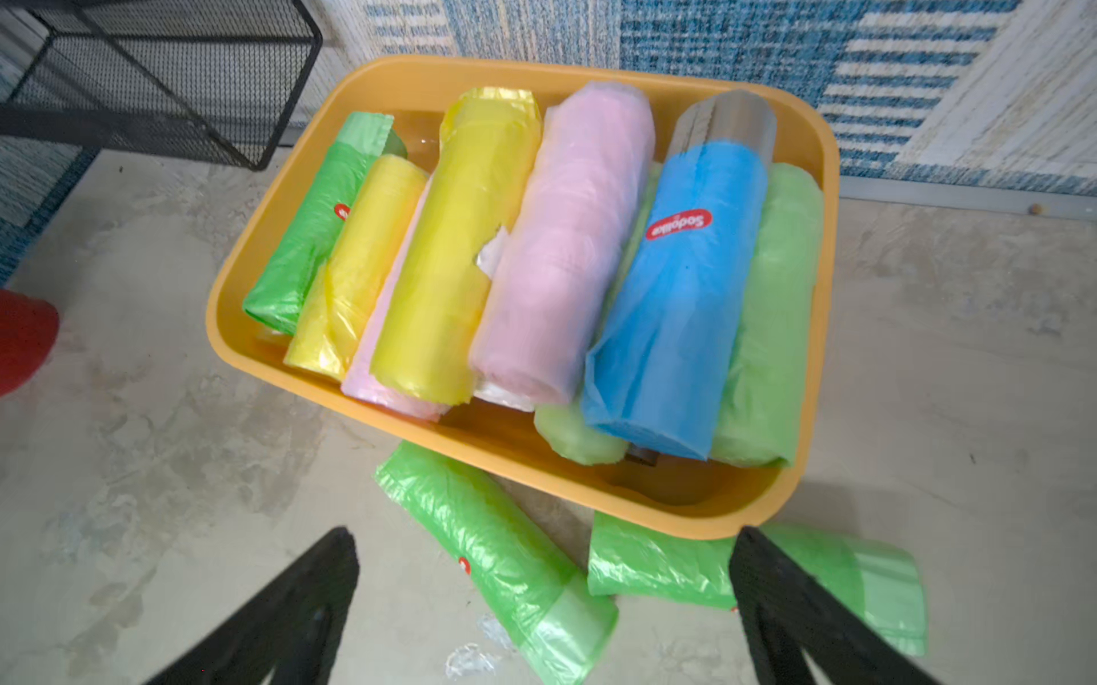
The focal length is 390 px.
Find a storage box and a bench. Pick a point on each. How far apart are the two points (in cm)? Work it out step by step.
Storage box: at (414, 65), depth ~ 30.1 cm
Bench: at (179, 473), depth ~ 29.8 cm
Gap in the image plane ~ 34.8 cm
Depth gap = 30.1 - 29.8 = 0.3 cm
Total distance = sqrt(gap in the image plane**2 + depth gap**2) = sqrt(34.8**2 + 0.3**2) = 34.8 cm
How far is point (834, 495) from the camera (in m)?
0.224
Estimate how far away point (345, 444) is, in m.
0.286
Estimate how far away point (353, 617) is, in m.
0.244
